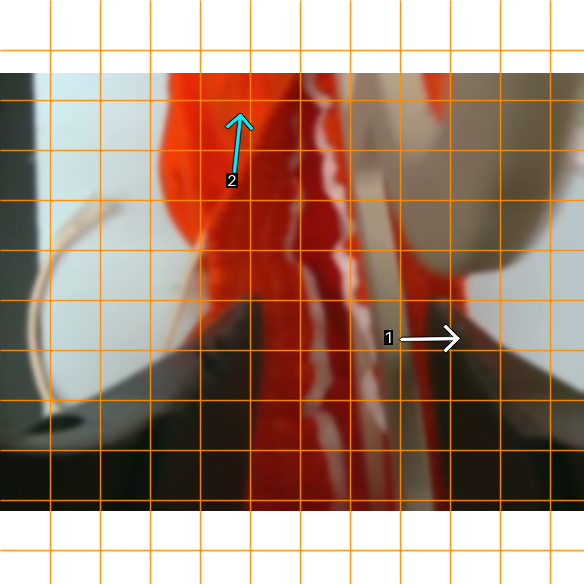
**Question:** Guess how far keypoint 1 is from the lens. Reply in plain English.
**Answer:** 11.3 cm from the camera.

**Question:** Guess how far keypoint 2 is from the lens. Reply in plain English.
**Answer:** Around 27.6 cm.

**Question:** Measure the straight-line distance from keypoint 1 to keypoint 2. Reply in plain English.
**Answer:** About 19.3 cm apart.

